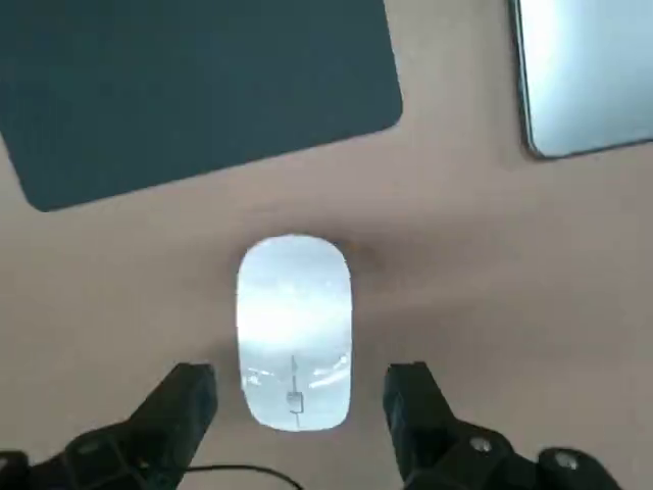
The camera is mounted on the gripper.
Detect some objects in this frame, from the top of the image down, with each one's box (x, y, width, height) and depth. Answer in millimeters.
1. dark green mouse pad: [0, 0, 402, 210]; 204 mm
2. silver laptop: [510, 0, 143, 158]; 177 mm
3. white computer mouse: [237, 235, 115, 196]; 190 mm

